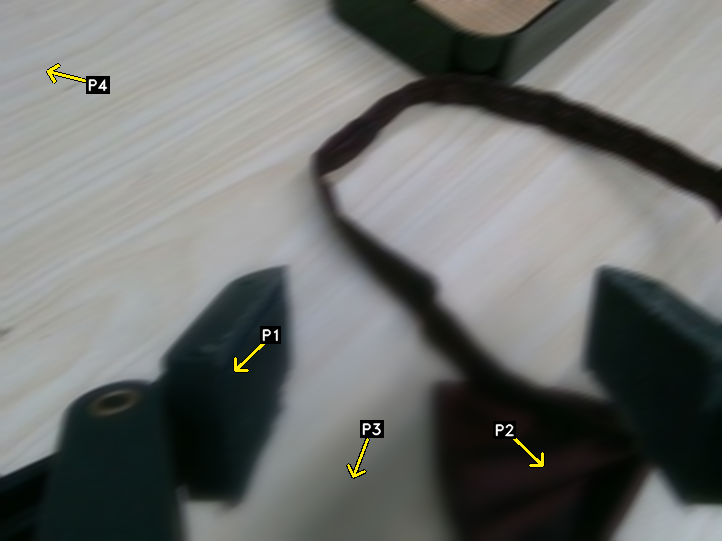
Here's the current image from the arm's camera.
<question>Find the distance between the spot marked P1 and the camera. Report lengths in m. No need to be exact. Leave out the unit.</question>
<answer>0.07</answer>
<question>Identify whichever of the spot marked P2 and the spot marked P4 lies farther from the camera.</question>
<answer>spot marked P4</answer>
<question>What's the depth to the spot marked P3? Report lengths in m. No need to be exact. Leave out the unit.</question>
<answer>0.13</answer>
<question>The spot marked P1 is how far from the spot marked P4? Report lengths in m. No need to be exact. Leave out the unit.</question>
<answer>0.20</answer>
